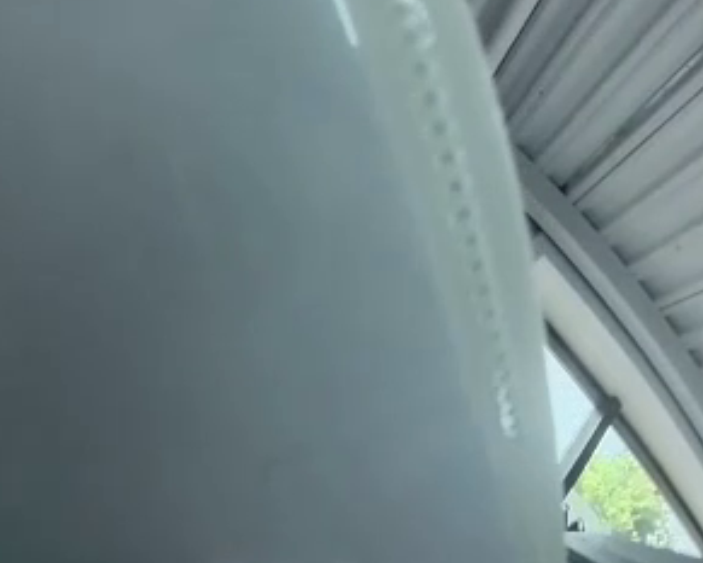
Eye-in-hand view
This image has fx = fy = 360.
1. Give me the depth of the point at (600, 508).
A. 1.56 m
B. 1.03 m
A
2. So how far away from us is the point at (641, 167) in this picture?
A. 1.31 m
B. 2.33 m
C. 7.31 m
D. 4.12 m
A
3. i need the depth for the point at (689, 407)
A. 0.71 m
B. 1.36 m
B
